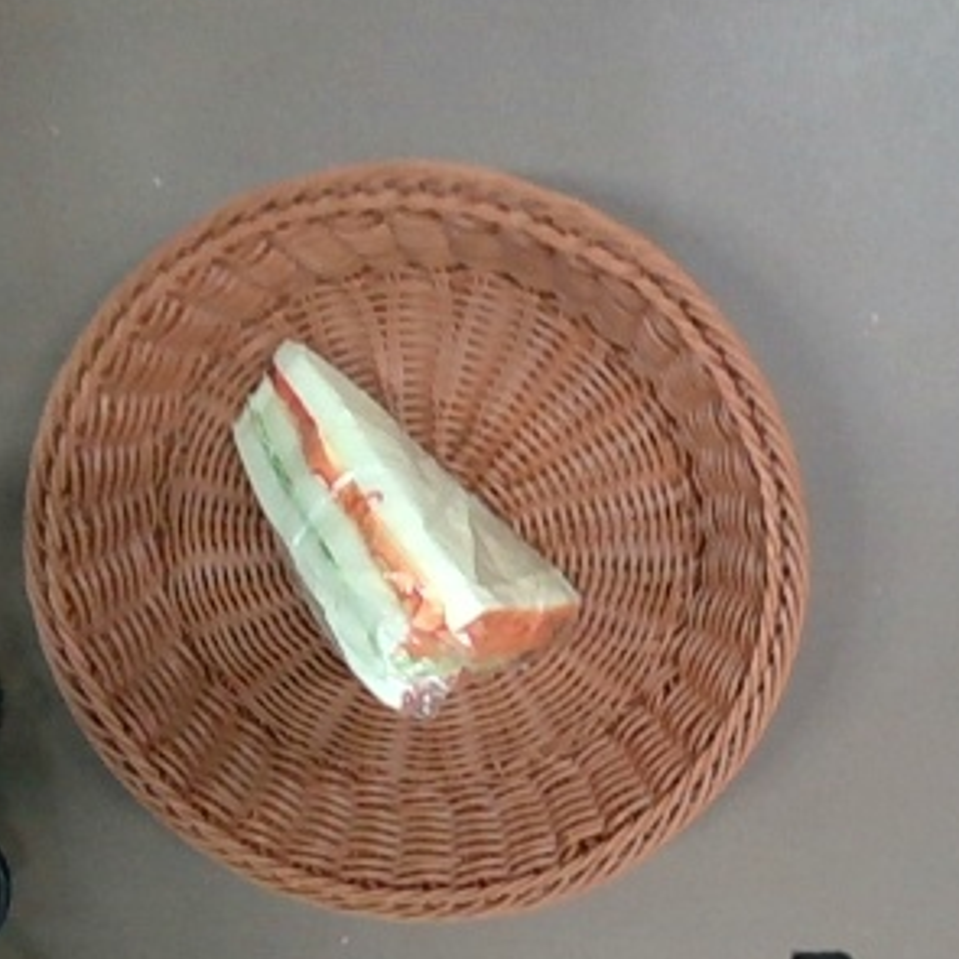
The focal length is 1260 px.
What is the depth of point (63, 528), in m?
0.47
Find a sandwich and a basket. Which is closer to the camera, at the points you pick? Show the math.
Sandwich: at (391, 538), depth ≈ 41.9 cm
Basket: at (658, 720), depth ≈ 51.8 cm
Comparison: 41.9 < 51.8
Closer: sandwich
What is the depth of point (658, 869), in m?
0.56
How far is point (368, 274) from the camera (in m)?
0.49
